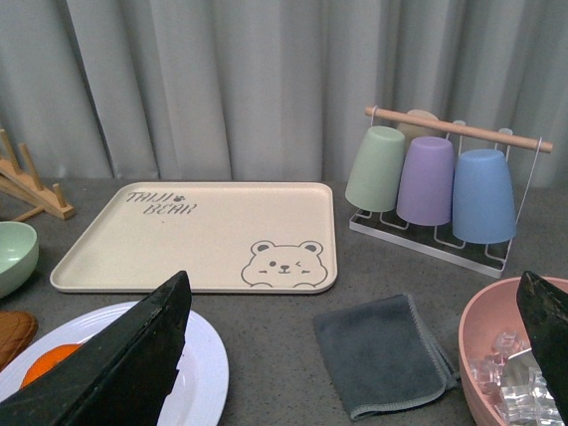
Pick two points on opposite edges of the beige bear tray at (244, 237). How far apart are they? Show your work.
Real size ≈ 39.0 cm
Opposite edges: (81, 237), (334, 237)
Size in the image = 334 − 81 = 253 px
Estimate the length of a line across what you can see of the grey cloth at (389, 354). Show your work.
Real size ≈ 12.3 cm
Opposite edges: (328, 370), (437, 343)
Size in the image = √((437 − 328)² + (370 − 343)²) = 112 px
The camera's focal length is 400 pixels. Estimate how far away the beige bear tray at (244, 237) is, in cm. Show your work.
Depth = focal length × real size ÷ size in the image = 400 × 39.0 ÷ 253 = 61.7 cm
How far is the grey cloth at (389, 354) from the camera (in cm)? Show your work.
Depth = focal length × real size ÷ size in the image = 400 × 12.3 ÷ 112 = 43.9 cm
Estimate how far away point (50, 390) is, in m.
0.062
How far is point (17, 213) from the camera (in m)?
0.677
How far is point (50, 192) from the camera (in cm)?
67.3
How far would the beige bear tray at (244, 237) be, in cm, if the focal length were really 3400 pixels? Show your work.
Depth = focal length × real size ÷ size in the image = 3400 × 39.0 ÷ 253 = 524.1 cm
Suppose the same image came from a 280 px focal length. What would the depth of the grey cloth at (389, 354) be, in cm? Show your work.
Depth = focal length × real size ÷ size in the image = 280 × 12.3 ÷ 112 = 30.8 cm
